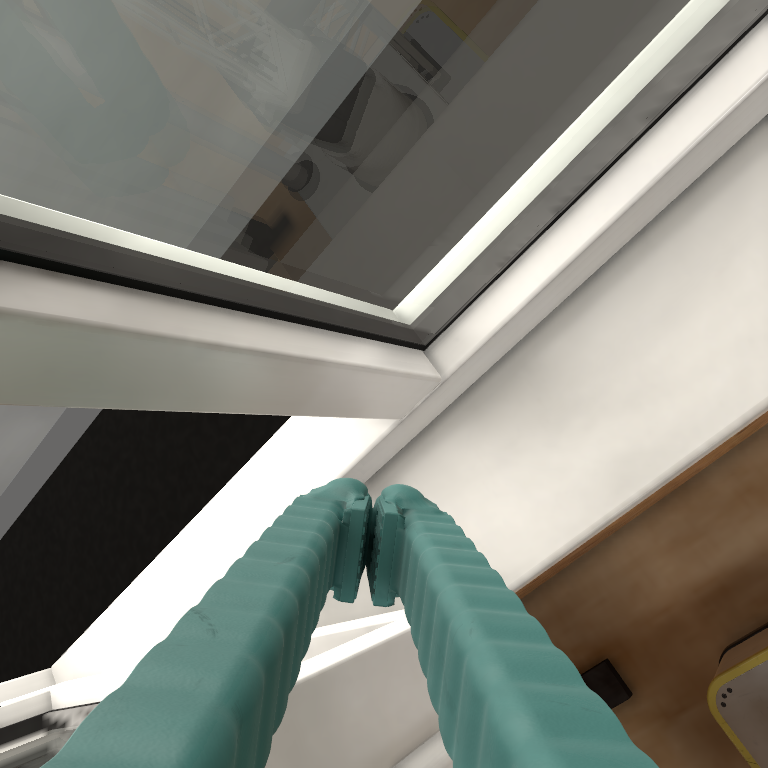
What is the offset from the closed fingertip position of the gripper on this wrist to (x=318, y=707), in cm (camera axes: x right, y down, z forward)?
(-2.3, 7.7, 0.2)

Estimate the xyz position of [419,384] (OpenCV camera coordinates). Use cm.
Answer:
(2.5, 0.0, 47.2)

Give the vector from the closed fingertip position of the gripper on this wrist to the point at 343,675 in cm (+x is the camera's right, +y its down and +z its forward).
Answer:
(-1.3, 7.1, 2.2)

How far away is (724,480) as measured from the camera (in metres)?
1.434

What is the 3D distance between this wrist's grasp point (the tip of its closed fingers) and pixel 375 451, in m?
0.238

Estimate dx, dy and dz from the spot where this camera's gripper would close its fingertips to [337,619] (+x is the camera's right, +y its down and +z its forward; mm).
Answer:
(-35, 142, 297)

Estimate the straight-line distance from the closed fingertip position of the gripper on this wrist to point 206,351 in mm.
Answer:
113

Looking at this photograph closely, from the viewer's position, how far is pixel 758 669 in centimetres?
113.8

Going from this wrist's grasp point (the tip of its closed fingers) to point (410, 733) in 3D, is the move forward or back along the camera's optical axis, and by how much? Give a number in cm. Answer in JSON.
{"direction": "forward", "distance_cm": 4.7}

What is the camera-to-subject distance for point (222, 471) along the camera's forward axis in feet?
7.529

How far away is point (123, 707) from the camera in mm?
99

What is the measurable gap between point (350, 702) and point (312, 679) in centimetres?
2.8

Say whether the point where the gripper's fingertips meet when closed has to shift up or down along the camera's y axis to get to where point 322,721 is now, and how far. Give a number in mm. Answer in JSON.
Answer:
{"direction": "down", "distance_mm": 83}

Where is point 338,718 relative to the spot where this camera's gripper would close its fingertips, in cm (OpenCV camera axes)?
(-1.4, 8.6, 1.0)

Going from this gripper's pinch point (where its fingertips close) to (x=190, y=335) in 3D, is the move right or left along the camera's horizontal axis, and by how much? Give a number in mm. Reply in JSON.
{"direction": "left", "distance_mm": 80}

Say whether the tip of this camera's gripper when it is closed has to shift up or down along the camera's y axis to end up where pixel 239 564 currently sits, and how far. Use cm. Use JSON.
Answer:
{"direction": "up", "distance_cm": 2.0}

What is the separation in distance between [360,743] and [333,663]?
0.125ft

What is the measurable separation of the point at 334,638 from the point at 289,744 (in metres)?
0.195

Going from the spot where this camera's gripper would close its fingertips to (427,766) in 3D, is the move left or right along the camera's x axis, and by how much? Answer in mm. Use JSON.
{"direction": "right", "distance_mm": 27}

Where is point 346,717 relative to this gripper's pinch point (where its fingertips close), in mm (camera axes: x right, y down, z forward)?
(-11, 88, 14)
